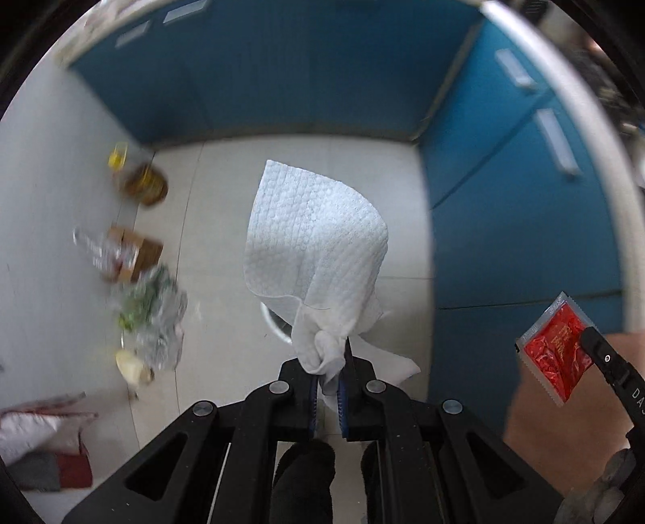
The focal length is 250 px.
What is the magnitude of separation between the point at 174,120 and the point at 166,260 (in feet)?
1.85

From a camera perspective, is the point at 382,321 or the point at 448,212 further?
the point at 382,321

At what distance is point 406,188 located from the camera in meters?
0.89

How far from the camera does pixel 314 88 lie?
2.039ft

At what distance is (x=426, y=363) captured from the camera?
0.79 meters

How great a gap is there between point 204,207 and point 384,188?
700mm

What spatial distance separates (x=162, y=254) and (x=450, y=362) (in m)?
1.07

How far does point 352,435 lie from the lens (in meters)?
0.07

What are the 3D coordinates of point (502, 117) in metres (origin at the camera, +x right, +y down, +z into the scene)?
(0.376, -0.331, 0.335)

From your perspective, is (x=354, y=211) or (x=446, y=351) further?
(x=446, y=351)

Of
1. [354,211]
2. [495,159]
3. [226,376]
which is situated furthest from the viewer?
[226,376]

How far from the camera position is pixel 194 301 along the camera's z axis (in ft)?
2.63

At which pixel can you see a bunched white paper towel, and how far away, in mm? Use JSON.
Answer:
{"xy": [319, 246], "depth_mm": 106}

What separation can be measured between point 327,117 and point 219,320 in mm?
833

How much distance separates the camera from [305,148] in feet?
2.95

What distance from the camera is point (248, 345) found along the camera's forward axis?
787 mm

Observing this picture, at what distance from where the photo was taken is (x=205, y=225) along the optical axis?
84.2 centimetres

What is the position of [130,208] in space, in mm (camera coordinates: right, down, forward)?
(-837, -288, 794)
